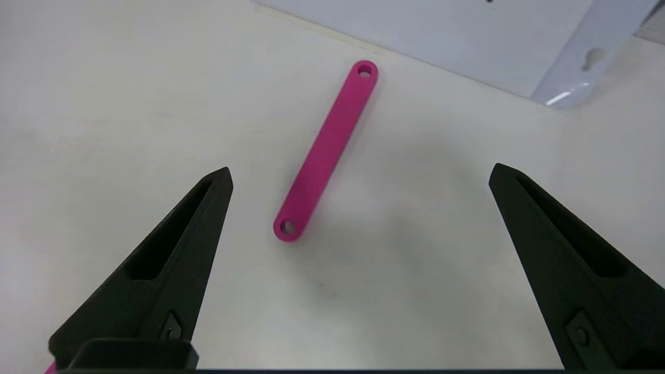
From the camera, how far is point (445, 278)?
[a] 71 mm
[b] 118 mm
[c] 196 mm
c
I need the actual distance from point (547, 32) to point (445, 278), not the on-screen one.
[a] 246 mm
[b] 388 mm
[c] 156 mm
c
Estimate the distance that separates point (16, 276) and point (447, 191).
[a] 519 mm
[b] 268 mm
b
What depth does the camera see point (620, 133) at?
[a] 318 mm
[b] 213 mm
b
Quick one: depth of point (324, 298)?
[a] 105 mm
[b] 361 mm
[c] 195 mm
c
